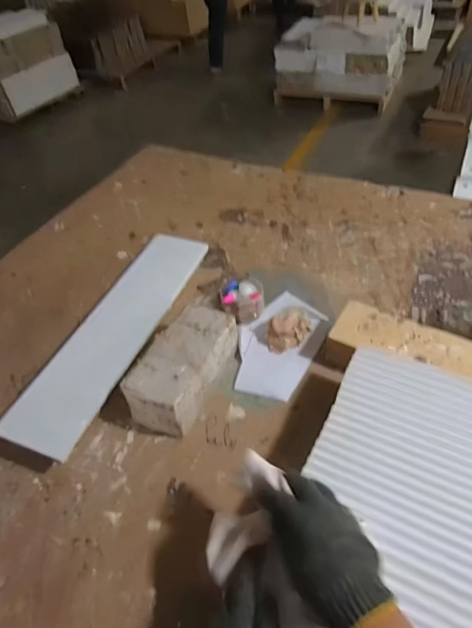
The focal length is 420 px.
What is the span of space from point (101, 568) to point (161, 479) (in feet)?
0.459

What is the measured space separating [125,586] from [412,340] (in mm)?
585

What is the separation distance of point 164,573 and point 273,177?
39.83 inches

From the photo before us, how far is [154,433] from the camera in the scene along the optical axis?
745 millimetres

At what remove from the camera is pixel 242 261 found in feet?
3.371

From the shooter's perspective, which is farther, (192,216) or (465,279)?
(192,216)

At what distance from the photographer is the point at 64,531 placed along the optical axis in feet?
2.091

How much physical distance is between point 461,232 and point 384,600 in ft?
2.806

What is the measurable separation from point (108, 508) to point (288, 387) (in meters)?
0.357

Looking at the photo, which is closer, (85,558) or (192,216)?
(85,558)

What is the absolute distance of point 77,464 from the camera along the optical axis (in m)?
0.711

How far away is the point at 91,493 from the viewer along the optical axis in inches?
26.69

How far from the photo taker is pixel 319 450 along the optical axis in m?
0.585

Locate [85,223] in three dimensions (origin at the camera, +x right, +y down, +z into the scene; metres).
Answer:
(-0.415, -0.250, 1.159)

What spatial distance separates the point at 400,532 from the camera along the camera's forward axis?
52.6 centimetres

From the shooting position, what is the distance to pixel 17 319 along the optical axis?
0.946 m

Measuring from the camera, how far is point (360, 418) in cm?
62.4

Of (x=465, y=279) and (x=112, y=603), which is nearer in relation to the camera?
(x=112, y=603)

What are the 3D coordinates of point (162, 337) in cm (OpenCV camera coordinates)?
(-13.5, 4.2, 77.4)

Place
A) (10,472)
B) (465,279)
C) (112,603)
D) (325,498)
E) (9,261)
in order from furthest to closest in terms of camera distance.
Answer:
1. (9,261)
2. (465,279)
3. (10,472)
4. (112,603)
5. (325,498)

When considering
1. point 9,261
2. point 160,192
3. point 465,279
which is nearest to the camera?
point 465,279

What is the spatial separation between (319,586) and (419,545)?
0.592 feet

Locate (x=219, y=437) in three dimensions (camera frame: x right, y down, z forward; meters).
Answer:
(-0.027, 0.211, 0.726)
